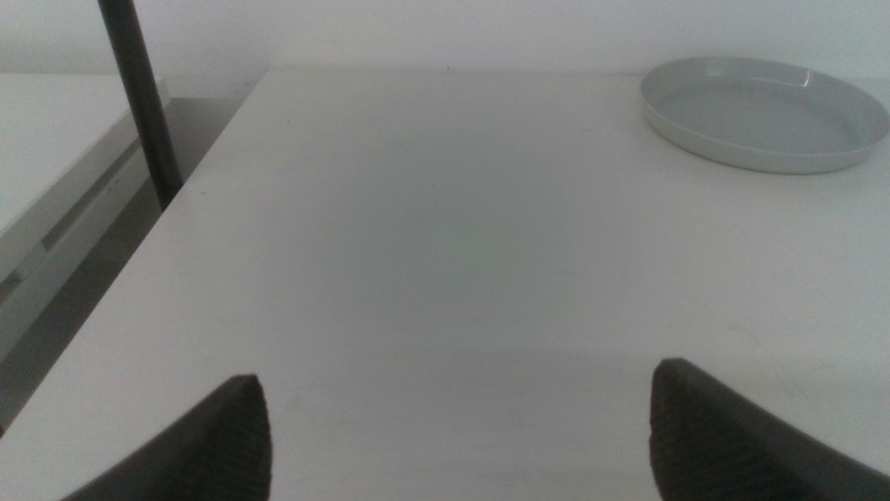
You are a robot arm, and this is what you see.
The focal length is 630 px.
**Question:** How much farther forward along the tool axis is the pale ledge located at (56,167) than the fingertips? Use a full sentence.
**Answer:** Depth-wise, along the approach, the pale ledge located at (56,167) lies in front of the fingers by 34.5 cm.

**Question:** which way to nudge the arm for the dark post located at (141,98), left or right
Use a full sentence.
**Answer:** With respect to the fingers, the dark post located at (141,98) is located on the left.

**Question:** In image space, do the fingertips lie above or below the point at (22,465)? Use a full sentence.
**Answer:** The fingertips appear above the point at (22,465) in the frame.

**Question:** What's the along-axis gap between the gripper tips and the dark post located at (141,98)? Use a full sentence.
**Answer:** Counting only the direction the gripper points, the dark post located at (141,98) is ahead of the jaw tips by 30.2 cm.

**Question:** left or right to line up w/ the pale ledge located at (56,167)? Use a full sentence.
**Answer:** From the hand's current position, the pale ledge located at (56,167) is to the left.

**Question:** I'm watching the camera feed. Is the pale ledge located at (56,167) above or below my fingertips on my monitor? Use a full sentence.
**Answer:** In the camera image, the pale ledge located at (56,167) is above the fingertips.

